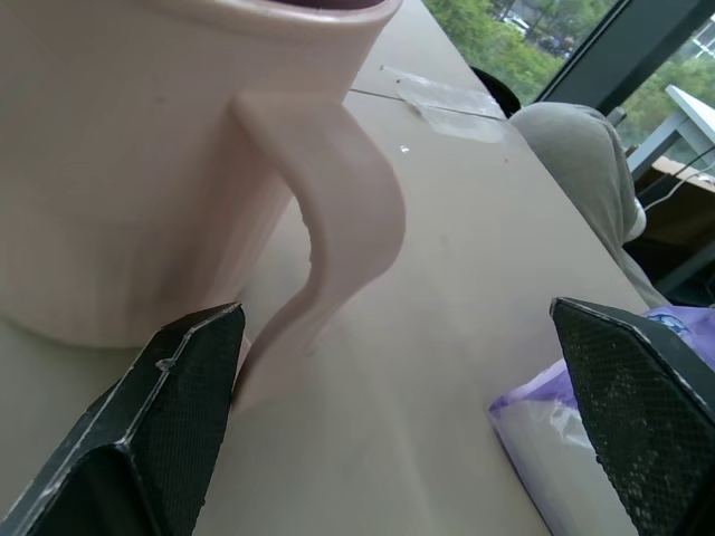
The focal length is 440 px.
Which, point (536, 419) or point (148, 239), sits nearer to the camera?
point (148, 239)

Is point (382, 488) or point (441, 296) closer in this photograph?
point (382, 488)

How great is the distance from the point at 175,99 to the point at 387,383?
11.5cm

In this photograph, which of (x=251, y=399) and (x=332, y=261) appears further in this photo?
(x=251, y=399)

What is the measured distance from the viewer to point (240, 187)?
0.083 meters

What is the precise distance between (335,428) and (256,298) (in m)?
0.048

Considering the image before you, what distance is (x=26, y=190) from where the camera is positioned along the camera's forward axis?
0.074 metres

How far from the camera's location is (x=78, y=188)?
73 mm

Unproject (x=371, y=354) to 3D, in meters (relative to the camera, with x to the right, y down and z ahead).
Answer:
(0.007, 0.030, 0.155)

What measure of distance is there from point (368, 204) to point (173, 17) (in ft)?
0.120

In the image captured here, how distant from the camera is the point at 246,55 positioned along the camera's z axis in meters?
0.061

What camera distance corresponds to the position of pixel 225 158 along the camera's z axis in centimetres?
7.5

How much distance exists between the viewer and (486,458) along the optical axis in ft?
0.496

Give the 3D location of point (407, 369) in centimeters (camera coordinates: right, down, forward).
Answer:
(2.0, 3.6, 15.9)

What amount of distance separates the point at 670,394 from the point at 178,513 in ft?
0.245

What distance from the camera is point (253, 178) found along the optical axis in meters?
0.082

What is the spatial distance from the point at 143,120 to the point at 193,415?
46 mm

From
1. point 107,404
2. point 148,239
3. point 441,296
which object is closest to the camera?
point 107,404

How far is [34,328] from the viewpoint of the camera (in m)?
0.106

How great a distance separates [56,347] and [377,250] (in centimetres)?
8.7

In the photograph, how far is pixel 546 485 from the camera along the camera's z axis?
0.499 feet

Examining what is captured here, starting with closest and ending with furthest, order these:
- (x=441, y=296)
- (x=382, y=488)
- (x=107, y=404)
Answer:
1. (x=107, y=404)
2. (x=382, y=488)
3. (x=441, y=296)

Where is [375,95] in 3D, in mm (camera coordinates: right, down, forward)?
(16, -114, 291)
